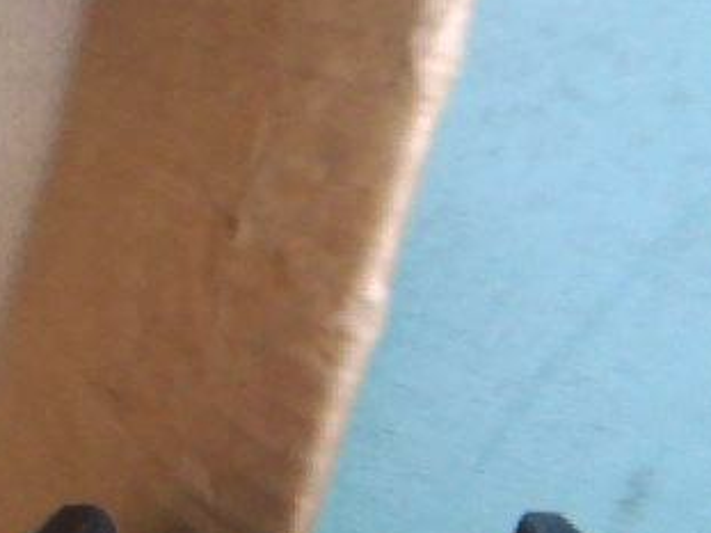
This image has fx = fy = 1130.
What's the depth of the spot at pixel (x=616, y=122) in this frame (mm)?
215 mm
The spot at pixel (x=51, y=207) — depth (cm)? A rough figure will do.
19 cm
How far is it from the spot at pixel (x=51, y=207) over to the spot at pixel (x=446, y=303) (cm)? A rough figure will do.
8 cm
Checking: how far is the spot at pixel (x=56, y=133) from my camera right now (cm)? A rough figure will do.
19 cm
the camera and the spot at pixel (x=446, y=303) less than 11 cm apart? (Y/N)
N
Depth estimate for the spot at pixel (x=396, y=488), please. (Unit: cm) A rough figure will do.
22 cm
